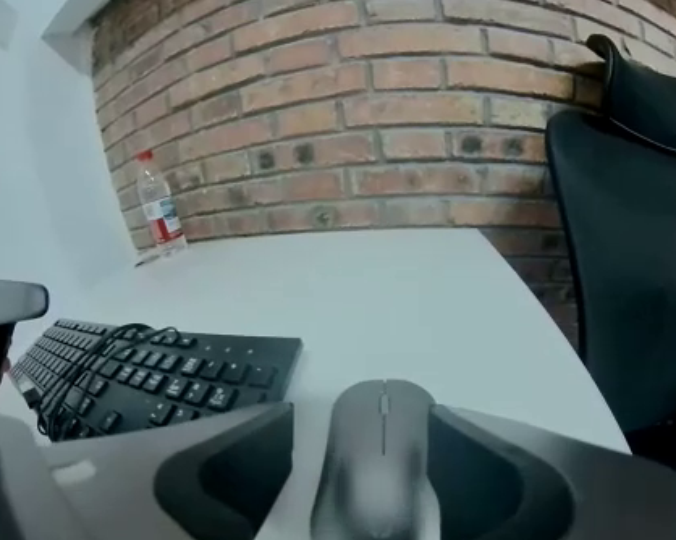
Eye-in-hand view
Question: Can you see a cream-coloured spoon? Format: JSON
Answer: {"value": false}

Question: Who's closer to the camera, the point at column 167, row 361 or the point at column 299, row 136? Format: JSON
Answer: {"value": "point at column 167, row 361"}

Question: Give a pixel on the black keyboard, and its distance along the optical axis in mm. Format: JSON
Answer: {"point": [152, 367], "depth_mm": 155}

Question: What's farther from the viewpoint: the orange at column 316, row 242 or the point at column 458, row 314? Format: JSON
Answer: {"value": null}

